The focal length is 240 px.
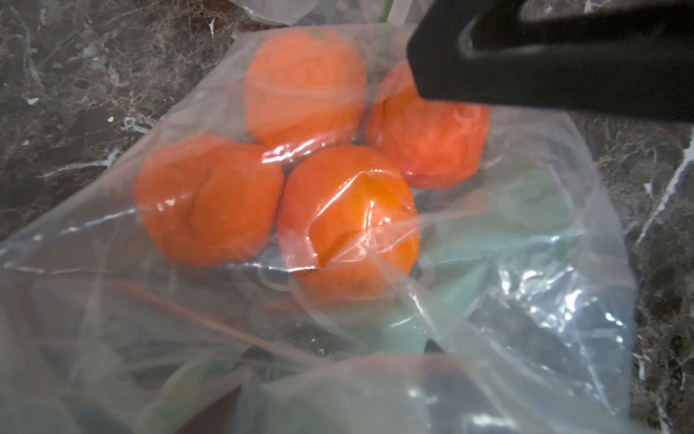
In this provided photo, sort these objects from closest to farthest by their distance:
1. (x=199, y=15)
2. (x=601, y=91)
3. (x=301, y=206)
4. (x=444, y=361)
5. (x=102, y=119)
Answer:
(x=601, y=91)
(x=444, y=361)
(x=301, y=206)
(x=102, y=119)
(x=199, y=15)

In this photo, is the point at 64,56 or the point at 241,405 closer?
the point at 241,405

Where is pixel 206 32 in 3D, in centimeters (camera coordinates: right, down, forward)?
(-11.2, -14.0, 19.8)

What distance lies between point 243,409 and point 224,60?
219mm

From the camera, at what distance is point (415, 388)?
83mm

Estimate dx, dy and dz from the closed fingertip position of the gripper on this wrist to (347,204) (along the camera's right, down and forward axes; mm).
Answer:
(1, -55, 11)

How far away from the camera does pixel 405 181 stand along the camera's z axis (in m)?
0.120

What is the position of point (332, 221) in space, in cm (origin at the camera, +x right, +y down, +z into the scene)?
(-0.5, 0.2, 10.6)

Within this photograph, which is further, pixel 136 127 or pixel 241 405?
pixel 136 127

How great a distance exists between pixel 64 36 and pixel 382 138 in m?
0.263

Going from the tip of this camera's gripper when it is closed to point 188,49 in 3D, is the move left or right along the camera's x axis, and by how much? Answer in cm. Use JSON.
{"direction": "left", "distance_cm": 12.4}

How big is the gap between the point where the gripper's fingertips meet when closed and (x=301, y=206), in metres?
0.060

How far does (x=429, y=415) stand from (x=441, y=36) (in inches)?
4.00

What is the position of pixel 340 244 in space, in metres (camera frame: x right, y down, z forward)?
(-0.002, 0.011, 0.105)

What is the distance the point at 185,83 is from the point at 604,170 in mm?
337

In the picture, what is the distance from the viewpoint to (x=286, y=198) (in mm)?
114

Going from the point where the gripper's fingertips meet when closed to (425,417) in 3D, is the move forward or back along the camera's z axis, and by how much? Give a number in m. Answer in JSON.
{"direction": "back", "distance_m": 0.018}

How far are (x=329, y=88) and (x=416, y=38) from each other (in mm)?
71

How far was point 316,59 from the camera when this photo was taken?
0.129 m

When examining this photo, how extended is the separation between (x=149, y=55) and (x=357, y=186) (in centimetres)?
20.7

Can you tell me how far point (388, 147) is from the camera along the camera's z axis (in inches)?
4.77

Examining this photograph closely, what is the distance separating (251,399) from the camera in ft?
0.231

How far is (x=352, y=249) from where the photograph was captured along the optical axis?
105 mm

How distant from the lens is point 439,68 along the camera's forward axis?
0.063 m

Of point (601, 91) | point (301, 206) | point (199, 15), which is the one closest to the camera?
point (601, 91)

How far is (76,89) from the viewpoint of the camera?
0.590 ft

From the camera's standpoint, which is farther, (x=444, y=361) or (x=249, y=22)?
(x=249, y=22)
